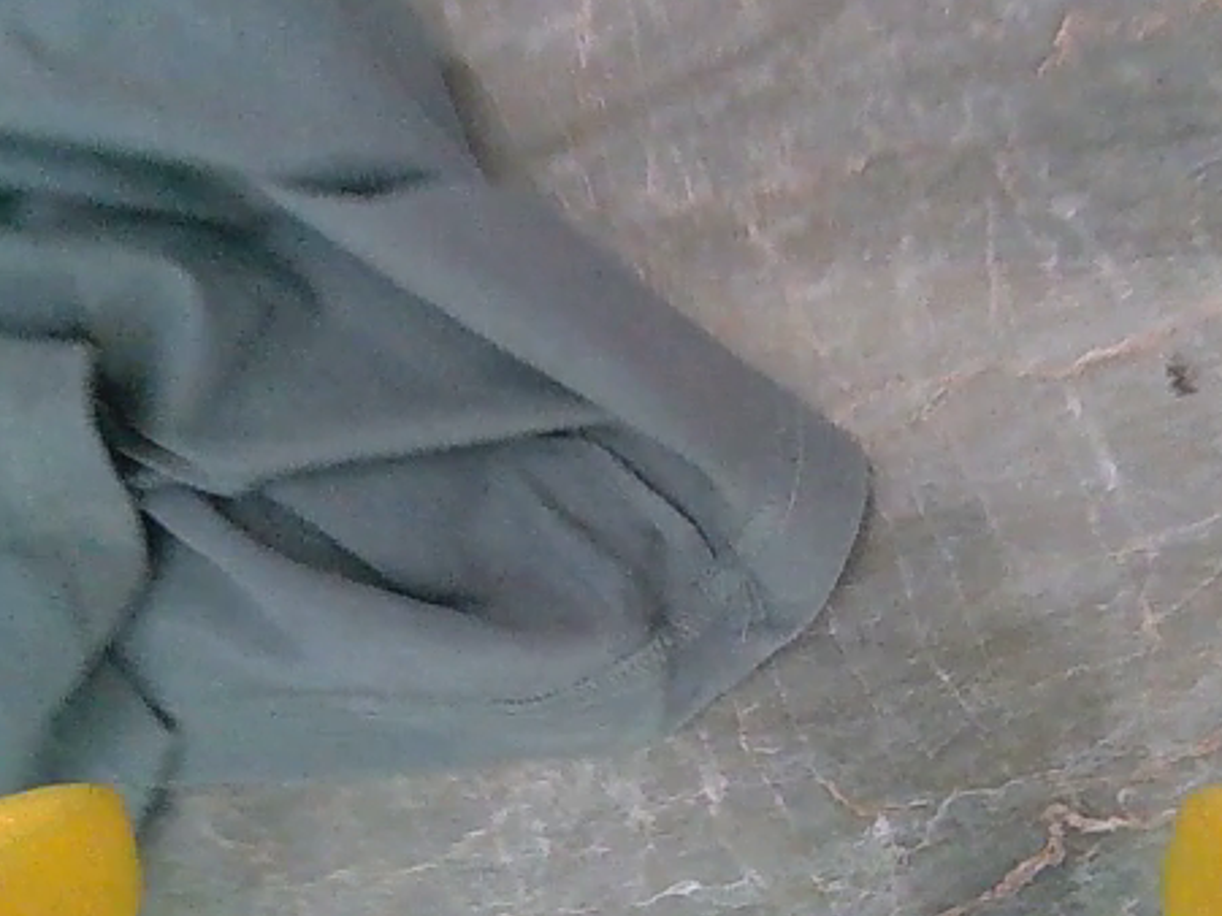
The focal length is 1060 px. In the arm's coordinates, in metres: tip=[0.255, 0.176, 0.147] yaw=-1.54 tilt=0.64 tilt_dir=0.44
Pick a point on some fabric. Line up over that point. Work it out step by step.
Fabric: at (220, 440)
Going straight down, the gripper lands at: (829, 684)
Offset right in the image ≈ -0.122 m
Offset up in the image ≈ 0.052 m
Image right, in the arm's axes = (cos(yaw), sin(yaw)) = (cos(-1.54), sin(-1.54)) = (0.031, -1.000)
Image up, in the arm's axes = (-sin(yaw), cos(yaw)) = (1.000, 0.031)
Move = offset right × image right + offset up × image up = -0.122 × (0.031, -1.000) + 0.052 × (1.000, 0.031) = (0.048, 0.124) m
Goal = tip + move = (0.255, 0.176) + (0.048, 0.124) = (0.303, 0.300) m
Distance to move = √(0.048² + 0.124²) = 0.133 m
Already lined up (within 0.02 m)? 0.133 ≥ 0.02, so no
